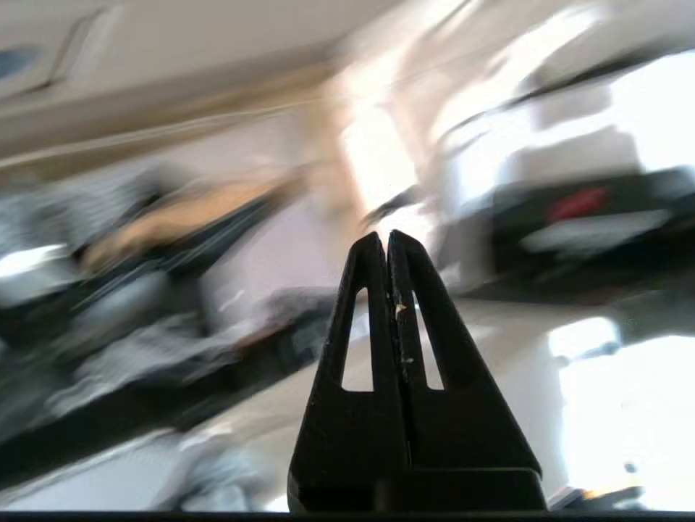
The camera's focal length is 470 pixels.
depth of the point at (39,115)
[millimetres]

678 millimetres or so.

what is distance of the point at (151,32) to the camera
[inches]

The depth is 20.6 inches.

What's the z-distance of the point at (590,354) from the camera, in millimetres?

The camera is 350 millimetres from the point at (590,354).

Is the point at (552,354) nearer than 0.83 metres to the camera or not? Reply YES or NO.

YES.

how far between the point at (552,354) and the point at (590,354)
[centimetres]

Somewhere around 3.8 centimetres.

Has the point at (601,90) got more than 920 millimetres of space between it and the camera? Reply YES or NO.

NO.

